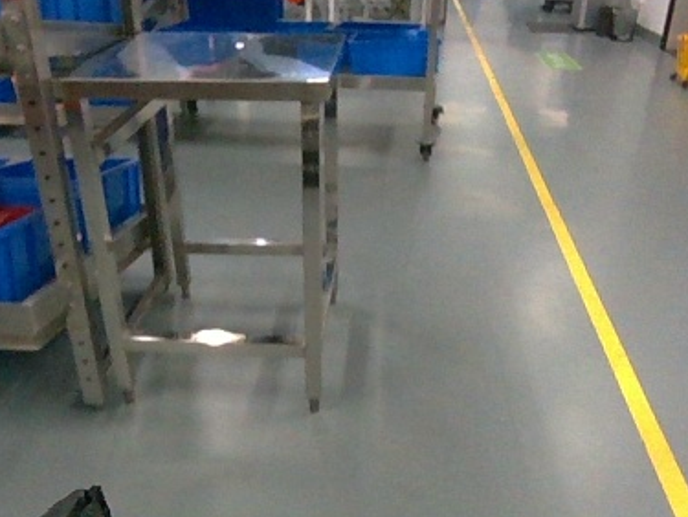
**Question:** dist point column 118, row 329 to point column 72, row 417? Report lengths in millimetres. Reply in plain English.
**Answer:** The Euclidean distance from point column 118, row 329 to point column 72, row 417 measures 258 mm.

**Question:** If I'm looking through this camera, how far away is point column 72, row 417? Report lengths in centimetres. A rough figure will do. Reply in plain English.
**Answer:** From where the picture was taken, point column 72, row 417 is about 174 cm away.

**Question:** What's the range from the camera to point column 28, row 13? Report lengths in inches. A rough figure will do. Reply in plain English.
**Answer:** From where the picture was taken, point column 28, row 13 is about 54 in away.

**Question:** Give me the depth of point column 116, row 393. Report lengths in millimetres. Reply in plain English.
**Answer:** Point column 116, row 393 sits 1827 mm from the camera.

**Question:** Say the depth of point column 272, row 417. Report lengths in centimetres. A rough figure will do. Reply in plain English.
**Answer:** From the lens, point column 272, row 417 is about 175 cm away.

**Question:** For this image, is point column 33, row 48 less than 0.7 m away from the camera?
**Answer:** No

